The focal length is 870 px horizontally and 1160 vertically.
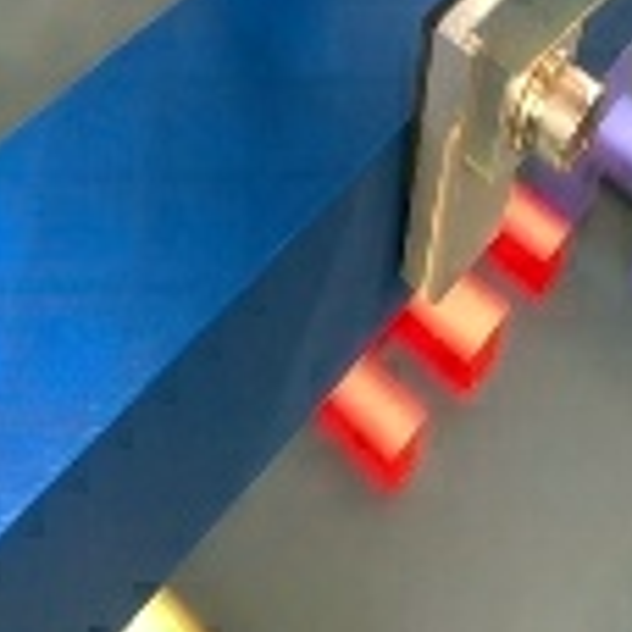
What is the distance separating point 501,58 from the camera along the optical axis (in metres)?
0.120

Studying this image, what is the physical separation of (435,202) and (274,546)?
1.049 ft

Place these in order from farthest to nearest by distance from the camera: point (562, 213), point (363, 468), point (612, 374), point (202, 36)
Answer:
point (562, 213)
point (612, 374)
point (363, 468)
point (202, 36)

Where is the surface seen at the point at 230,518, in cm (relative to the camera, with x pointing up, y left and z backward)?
(-7.7, 4.4, -44.2)

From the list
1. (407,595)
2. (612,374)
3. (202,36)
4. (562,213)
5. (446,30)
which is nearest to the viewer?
(446,30)

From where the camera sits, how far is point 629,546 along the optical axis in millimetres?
441

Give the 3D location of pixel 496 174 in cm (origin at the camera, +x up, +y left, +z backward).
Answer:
(1.6, -2.7, -13.3)

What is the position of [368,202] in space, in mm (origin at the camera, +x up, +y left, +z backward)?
(13, -8, -135)

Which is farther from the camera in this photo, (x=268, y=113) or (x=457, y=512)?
(x=457, y=512)

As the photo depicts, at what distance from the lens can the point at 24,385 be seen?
0.360 ft

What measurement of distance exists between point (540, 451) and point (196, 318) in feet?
1.244

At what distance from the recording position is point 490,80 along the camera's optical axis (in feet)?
0.398

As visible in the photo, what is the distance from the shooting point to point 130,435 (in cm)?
11.2

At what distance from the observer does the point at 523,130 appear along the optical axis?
124 millimetres

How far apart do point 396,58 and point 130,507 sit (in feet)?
0.223

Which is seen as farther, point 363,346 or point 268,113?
point 363,346

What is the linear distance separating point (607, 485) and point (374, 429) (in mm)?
128

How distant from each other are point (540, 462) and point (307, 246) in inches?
14.27

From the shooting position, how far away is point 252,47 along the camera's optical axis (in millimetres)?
142

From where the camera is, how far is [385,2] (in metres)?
0.148

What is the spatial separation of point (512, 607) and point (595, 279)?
17.5cm

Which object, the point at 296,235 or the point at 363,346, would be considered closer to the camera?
the point at 296,235

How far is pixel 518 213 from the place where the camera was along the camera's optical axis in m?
0.507
